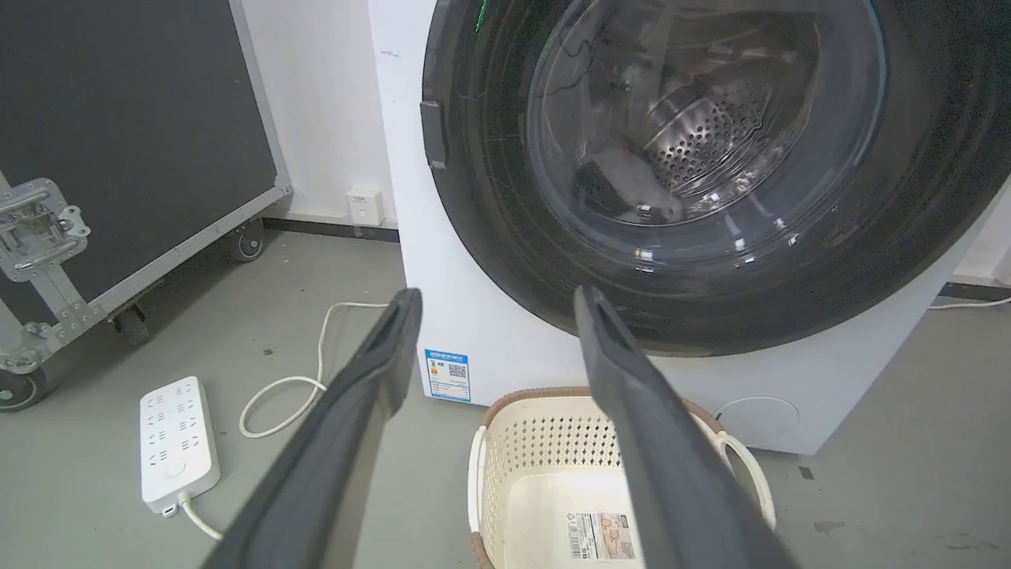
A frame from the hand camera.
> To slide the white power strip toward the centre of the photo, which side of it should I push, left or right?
left
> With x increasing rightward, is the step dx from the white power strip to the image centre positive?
yes
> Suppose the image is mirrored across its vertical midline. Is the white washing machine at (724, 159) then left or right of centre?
left
